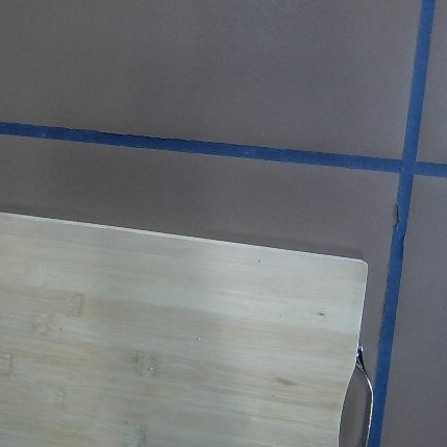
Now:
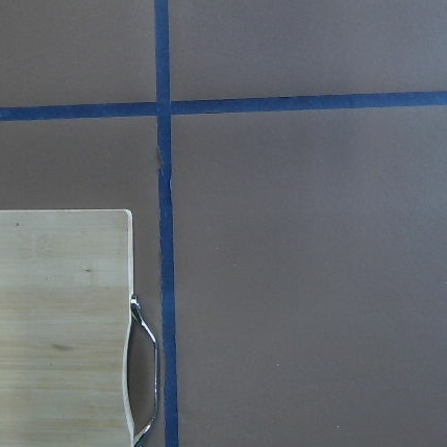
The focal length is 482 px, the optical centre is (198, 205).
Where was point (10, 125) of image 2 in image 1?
[256, 163]
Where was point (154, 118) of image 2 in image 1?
[397, 175]
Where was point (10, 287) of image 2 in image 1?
[244, 318]
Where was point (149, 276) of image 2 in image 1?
[371, 325]
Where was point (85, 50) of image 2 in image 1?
[339, 101]
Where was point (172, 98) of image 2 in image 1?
[418, 158]
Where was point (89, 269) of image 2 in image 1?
[322, 313]
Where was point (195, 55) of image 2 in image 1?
[446, 121]
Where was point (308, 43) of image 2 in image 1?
out of view
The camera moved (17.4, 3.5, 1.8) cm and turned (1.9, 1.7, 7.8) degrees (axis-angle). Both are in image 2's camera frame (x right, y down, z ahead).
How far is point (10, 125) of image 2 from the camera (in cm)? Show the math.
Match in image 1: (256, 163)
Lens distortion: small
Without the rotation = (256, 163) rotated by (-1.9, -1.7, -7.8) degrees = (236, 173)
Parallax in x = 236 - 10 = 226 px
Pixels from centre = 236 - 198 = 38 px
Depth = (focal length * move right - pixels from centre * move ahead) / parallax = (482 * 17.4 - 38 * 1.8) / 226 = (8386.8 - 68.4) / 226 = 8318.4 / 226 = 36.8 cm
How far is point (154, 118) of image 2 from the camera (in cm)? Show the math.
Match in image 1: (397, 175)
Lens distortion: small
Without the rotation = (397, 175) rotated by (-1.9, -1.7, -7.8) degrees = (375, 166)
Parallax in x = 375 - 154 = 221 px
Pixels from centre = 375 - 198 = 177 px
Depth = (focal length * move right - pixels from centre * move ahead) / parallax = (482 * 17.4 - 177 * 1.8) / 221 = (8386.8 - 318.6) / 221 = 8068.2 / 221 = 36.5 cm
